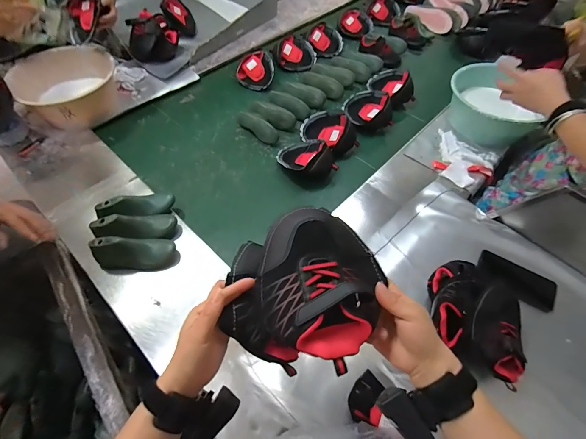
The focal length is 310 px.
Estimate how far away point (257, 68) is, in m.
1.128
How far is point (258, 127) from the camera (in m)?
0.973
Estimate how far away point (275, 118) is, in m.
1.017
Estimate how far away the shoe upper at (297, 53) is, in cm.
123.4
